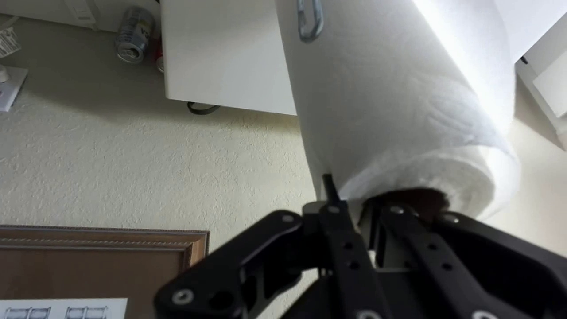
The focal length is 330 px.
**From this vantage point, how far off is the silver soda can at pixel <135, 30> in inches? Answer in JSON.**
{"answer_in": 26.3}

